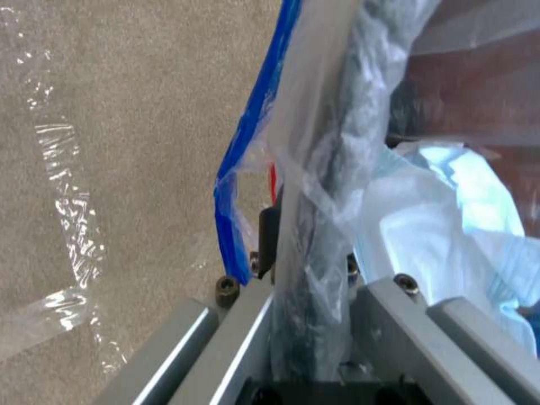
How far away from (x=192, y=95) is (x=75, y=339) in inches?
12.46

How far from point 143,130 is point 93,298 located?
197mm

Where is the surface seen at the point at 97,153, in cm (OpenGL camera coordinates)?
(-24.7, 5.2, -39.2)

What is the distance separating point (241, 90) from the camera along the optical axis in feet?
1.51

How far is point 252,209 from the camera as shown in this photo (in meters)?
0.48

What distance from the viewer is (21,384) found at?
0.37m

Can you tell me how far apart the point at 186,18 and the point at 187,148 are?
15.6 centimetres

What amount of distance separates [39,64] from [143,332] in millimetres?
317

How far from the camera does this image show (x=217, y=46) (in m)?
0.45

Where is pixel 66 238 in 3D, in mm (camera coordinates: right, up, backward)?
(-285, -39, -381)

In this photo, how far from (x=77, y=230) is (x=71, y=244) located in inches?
0.67

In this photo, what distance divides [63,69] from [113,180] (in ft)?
0.43

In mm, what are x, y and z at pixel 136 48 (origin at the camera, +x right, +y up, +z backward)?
(-199, 172, -408)

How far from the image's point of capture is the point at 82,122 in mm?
386

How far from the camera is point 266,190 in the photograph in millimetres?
488

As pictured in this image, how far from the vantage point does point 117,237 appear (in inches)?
15.79

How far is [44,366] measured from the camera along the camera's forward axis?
37.4cm

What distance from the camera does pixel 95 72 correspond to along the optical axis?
0.39 metres
